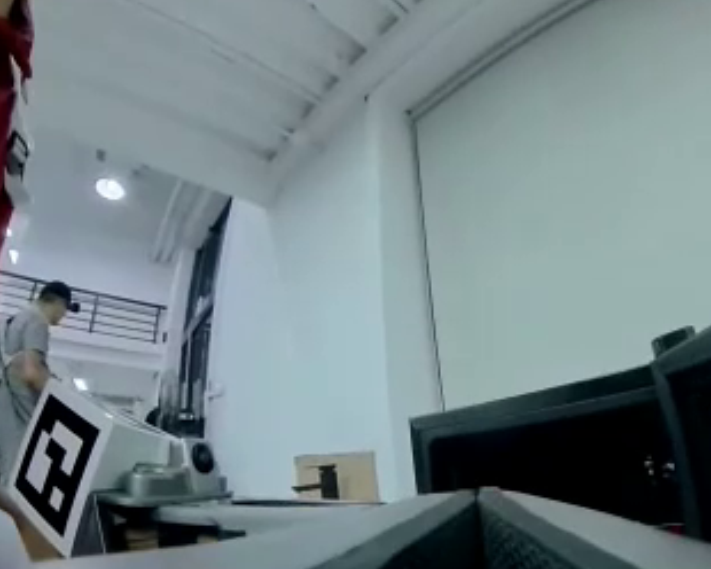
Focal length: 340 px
whats closer to the camera the point at <700, 423> or the point at <673, 44>
Format: JSON
=> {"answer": "point at <700, 423>"}
Give me the range from the camera to the point at <494, 115>. [centimeters] A rough figure will do. Format: JSON
=> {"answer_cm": 136}
How far into the scene is the point at <489, 255>, counting from the camera? [centimeters] A rough figure will do. Format: JSON
=> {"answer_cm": 118}
the point at <232, 386> or the point at <482, 338> nearer to camera
Format: JSON
=> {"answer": "point at <482, 338>"}
How far into the scene is the point at <202, 141>, counting from the camera? [centimeters] A rough figure will do. Format: JSON
=> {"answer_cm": 245}
dist the point at <494, 115> to the point at <489, 255>? [centimeters] A rough figure will do. Format: JSON
=> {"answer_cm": 67}
Measure the straight-line distance from the point at <700, 423> to the point at <673, 44>. [centimeters] A rough figure will do. Format: JSON
=> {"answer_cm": 140}
